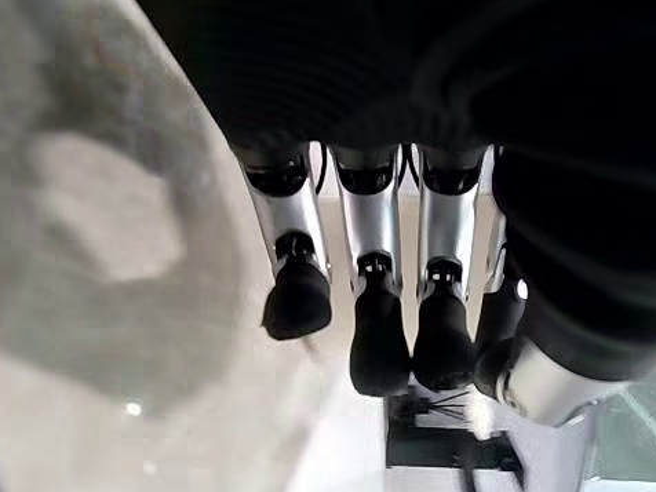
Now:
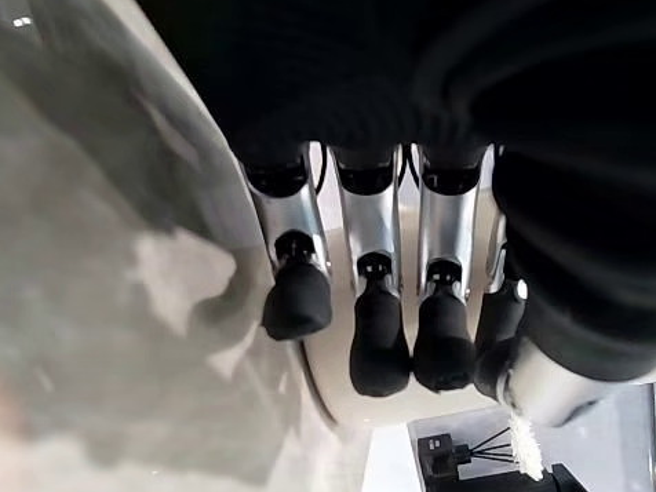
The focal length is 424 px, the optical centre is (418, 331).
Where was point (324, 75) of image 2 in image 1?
on the gripper
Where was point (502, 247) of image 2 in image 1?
on the gripper
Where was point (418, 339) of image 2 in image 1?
on the gripper
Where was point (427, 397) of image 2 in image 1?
hidden
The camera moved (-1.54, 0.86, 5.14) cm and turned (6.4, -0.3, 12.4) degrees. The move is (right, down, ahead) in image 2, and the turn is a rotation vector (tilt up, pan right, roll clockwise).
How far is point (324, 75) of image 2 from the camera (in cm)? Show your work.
Same point in image 1: it moves with the camera, so can't triangulate
Estimated depth ≈ 6.2 cm
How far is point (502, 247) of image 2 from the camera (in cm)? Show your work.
Same point in image 1: it moves with the camera, so can't triangulate
Estimated depth ≈ 12.7 cm
